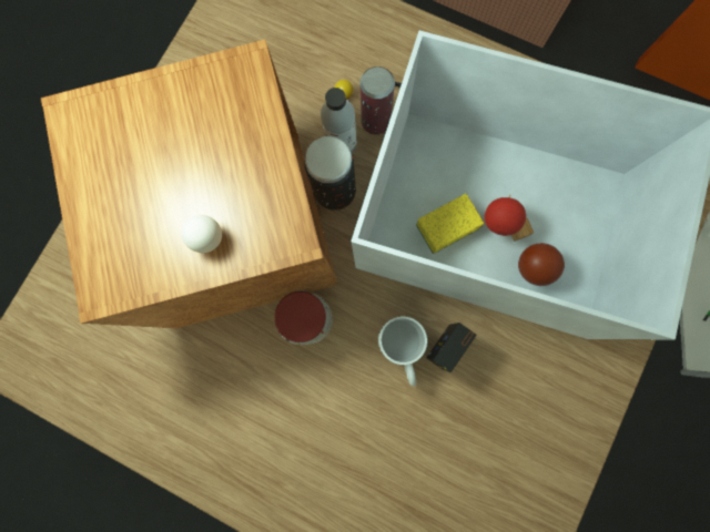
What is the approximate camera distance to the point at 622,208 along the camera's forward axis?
2.526 ft

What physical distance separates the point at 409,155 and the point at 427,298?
0.831 feet

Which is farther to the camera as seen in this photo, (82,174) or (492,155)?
(492,155)

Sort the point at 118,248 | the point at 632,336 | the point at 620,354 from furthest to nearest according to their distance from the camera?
the point at 620,354 → the point at 632,336 → the point at 118,248

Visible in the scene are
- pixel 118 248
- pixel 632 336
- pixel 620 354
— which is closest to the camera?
pixel 118 248

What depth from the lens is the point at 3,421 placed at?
165.6 centimetres

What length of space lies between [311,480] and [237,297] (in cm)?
32.9

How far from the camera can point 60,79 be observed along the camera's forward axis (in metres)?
1.86

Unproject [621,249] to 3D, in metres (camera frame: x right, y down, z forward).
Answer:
(0.418, -0.025, 0.731)

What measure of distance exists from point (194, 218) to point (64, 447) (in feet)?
5.17

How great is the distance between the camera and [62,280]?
2.645ft

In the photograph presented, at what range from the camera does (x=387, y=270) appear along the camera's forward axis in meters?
0.72

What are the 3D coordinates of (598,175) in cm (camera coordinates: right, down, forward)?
(42.1, -15.6, 80.5)

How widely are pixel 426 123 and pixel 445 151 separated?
2.41 inches

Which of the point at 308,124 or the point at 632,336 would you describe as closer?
the point at 632,336

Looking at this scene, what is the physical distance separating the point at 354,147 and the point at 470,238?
0.26 metres

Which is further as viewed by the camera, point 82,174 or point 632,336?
point 632,336

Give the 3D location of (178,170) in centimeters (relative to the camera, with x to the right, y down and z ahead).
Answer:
(-20.9, -11.3, 55.1)

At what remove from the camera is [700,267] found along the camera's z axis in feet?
5.43

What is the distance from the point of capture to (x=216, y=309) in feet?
2.30

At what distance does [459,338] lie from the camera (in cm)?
68.3

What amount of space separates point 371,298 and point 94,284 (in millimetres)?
413

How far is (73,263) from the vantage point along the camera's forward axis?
1.761 feet
